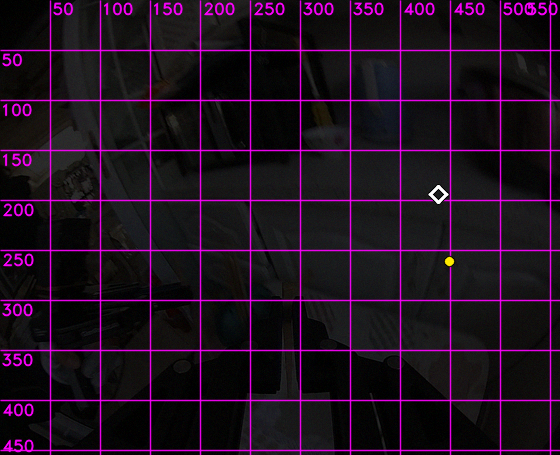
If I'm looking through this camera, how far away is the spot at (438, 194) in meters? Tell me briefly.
The z-distance from the camera to the spot at (438, 194) is 0.249 m.
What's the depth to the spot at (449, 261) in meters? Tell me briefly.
From the lens, the spot at (449, 261) is about 0.311 m away.
